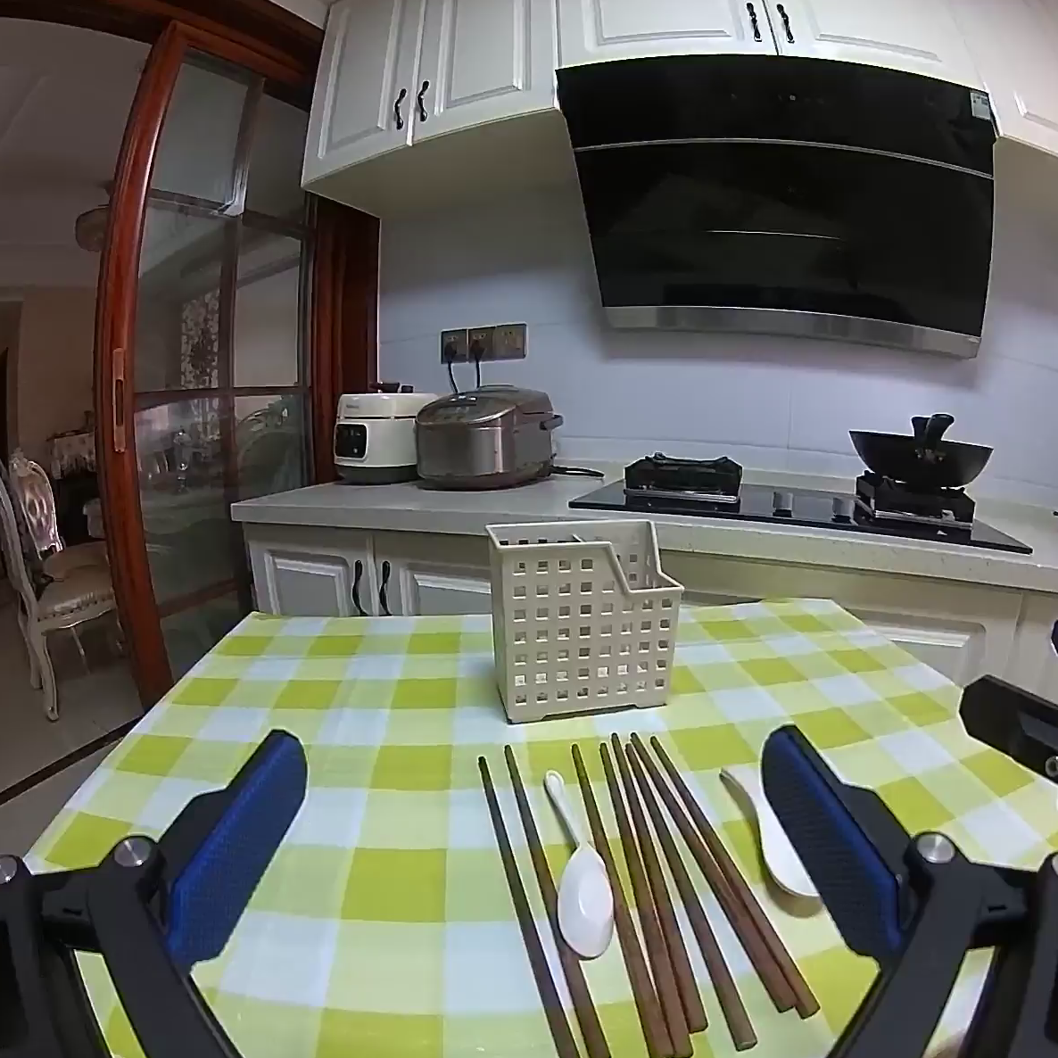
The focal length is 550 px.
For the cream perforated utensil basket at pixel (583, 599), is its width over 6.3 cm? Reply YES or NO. YES
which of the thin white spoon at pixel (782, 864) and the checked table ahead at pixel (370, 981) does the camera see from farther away the thin white spoon
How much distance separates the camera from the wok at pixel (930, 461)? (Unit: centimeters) 75.1 cm
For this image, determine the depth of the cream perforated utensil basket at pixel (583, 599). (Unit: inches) 16.5 in
